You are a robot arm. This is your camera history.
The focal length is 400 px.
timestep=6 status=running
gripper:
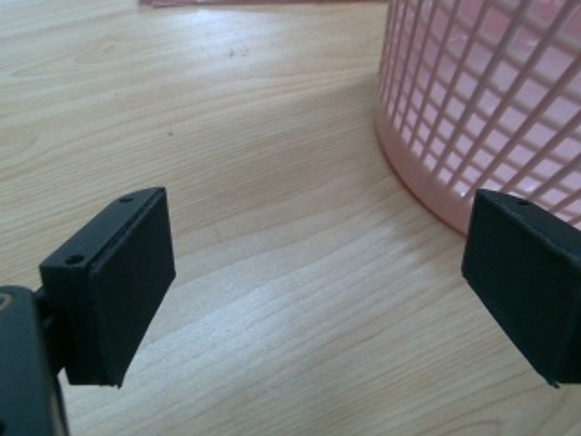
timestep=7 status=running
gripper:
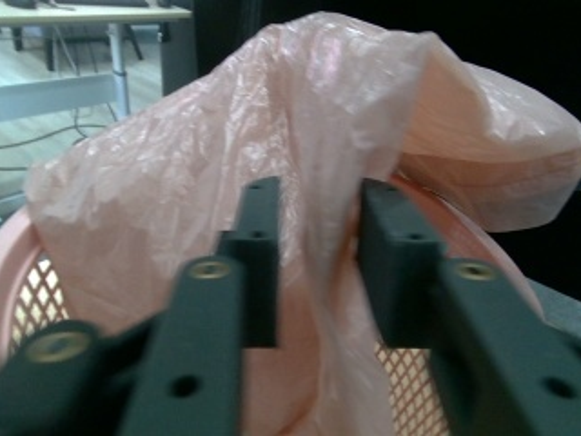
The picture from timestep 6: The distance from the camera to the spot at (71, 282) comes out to 7.0 cm.
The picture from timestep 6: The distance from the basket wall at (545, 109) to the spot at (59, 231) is 21.8 cm.
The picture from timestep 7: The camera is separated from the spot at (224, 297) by 6.7 cm.
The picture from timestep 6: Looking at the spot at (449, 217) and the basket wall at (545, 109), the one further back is the spot at (449, 217).
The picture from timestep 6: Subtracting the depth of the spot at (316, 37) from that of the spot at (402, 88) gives -10.3 cm.
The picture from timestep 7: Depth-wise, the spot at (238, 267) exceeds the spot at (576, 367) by 2.4 cm.
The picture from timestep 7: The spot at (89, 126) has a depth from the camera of 213.8 cm.
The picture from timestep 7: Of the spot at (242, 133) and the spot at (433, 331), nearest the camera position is the spot at (433, 331).
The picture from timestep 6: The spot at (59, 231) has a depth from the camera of 20.1 cm.
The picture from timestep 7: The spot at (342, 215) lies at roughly 11.2 cm from the camera.
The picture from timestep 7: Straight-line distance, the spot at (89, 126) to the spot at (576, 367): 242.7 cm.
